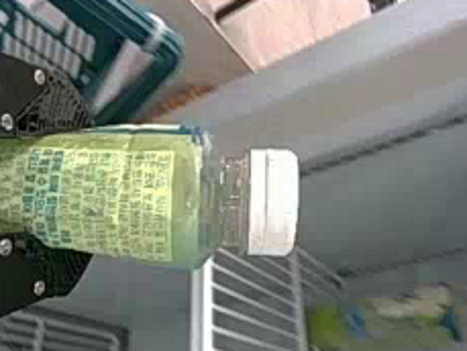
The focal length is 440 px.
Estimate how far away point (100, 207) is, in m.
0.132
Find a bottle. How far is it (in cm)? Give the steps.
Pixel: (119, 190)
Opposite edges: (80, 133), (80, 249)
Span in the image = 249 - 133 = 116 px
Physical span ≈ 3.8 cm
Distance = focal length × physical span / span in the image = 440 × 3.8 / 116 = 14.4 cm
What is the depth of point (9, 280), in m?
0.134
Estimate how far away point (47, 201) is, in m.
0.138
